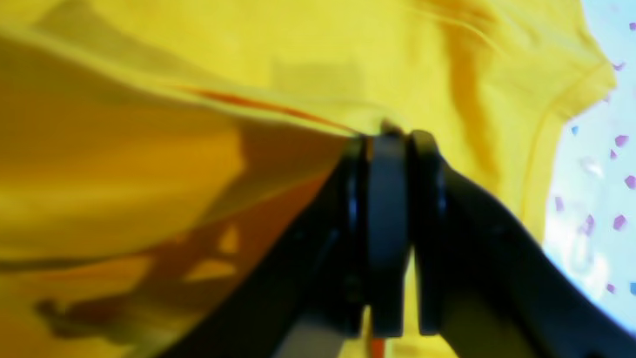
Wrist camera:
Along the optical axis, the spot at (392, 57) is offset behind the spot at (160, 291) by 0.051 meters.
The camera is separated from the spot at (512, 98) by 0.210 meters.
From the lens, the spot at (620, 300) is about 0.210 meters away.
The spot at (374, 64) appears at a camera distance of 0.203 meters.
